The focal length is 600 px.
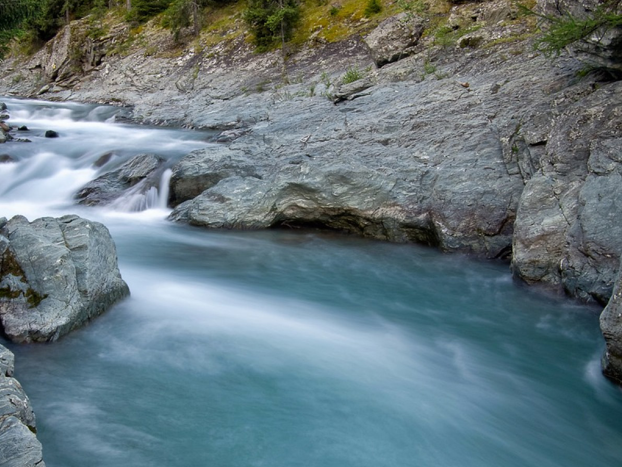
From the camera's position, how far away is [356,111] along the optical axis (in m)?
15.5

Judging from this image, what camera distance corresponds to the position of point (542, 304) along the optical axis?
9451 mm

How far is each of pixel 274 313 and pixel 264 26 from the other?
78.3 feet

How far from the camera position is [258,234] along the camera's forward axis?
1233 cm

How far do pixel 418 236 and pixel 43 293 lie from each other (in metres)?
7.35

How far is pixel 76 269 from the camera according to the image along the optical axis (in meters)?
7.32

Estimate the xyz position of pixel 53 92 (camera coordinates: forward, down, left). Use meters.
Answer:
(36.88, -9.03, 16.41)

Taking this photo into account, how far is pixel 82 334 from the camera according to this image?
23.1ft

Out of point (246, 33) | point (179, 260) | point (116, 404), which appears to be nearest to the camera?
point (116, 404)

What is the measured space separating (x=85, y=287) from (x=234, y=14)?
102 feet

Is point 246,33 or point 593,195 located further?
point 246,33

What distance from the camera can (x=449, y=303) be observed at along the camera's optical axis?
9675mm

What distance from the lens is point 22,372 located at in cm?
605

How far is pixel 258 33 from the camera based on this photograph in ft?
97.8

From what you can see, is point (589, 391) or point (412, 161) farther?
point (412, 161)

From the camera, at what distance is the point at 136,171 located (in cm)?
1473

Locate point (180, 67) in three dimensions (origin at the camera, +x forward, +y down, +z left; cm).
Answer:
(3211, -901, 711)

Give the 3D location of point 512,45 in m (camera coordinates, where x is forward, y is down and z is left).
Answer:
(16.95, -5.05, -5.37)

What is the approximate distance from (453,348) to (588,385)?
1.60 m

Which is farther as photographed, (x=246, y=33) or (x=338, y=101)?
(x=246, y=33)

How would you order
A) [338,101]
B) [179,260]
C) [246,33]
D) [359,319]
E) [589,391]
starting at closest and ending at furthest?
[589,391] < [359,319] < [179,260] < [338,101] < [246,33]

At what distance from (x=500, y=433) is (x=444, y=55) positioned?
14744mm

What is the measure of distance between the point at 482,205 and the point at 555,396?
4.82 m
